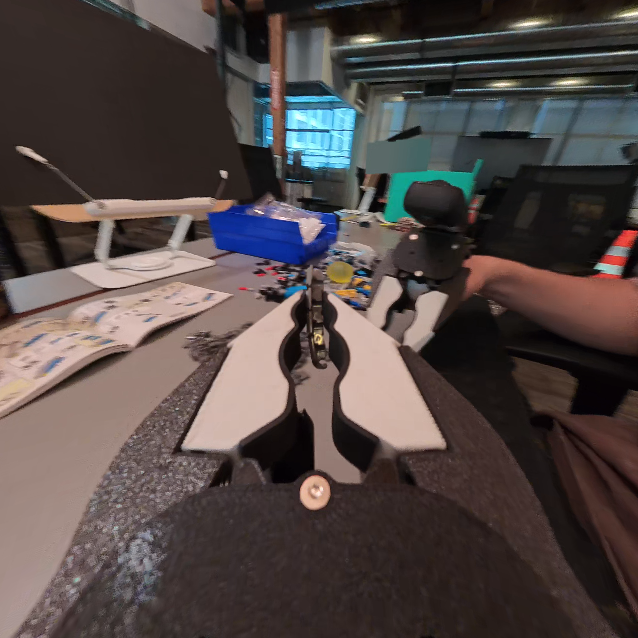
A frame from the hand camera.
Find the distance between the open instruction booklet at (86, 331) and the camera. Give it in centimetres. I'd say 31.9 centimetres.
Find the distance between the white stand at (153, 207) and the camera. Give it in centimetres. I'd say 44.5 centimetres.
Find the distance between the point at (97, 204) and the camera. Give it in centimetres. I'd say 38.7 centimetres.
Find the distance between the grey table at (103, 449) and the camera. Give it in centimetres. I'd say 20.4 centimetres.
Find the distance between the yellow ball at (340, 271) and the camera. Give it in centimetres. I'd say 54.2 centimetres.
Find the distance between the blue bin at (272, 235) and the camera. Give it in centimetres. I'd say 63.5 centimetres.
